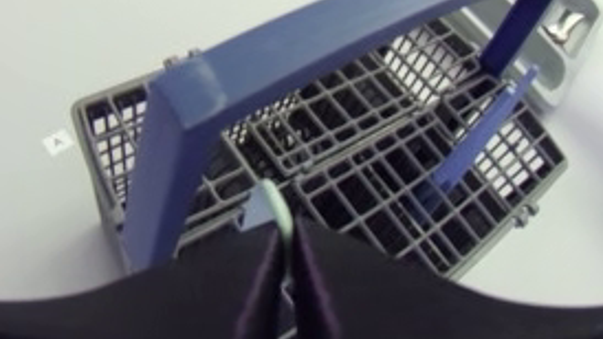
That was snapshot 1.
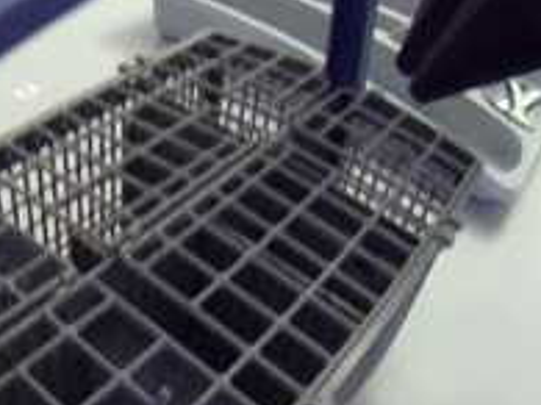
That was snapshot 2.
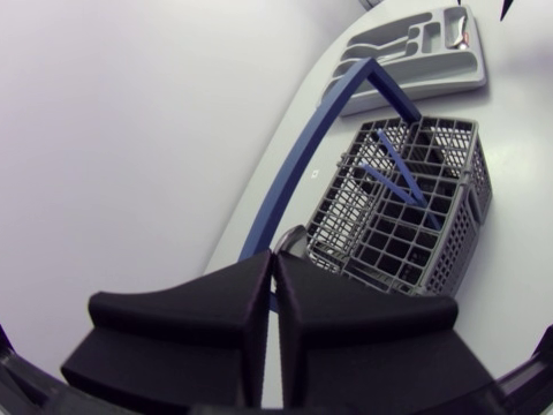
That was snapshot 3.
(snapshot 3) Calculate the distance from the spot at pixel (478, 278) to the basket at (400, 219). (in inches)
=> about 5.3 inches
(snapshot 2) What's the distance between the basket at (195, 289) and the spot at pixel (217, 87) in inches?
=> about 4.4 inches
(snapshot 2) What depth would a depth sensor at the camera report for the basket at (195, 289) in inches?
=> about 7.6 inches
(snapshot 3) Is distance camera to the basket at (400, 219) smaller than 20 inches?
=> yes
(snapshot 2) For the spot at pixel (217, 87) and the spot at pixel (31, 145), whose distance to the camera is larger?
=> the spot at pixel (217, 87)
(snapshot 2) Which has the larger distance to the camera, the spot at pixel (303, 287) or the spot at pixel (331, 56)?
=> the spot at pixel (331, 56)
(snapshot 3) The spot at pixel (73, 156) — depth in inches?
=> about 18.8 inches
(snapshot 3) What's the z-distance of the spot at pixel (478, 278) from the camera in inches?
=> about 8.2 inches
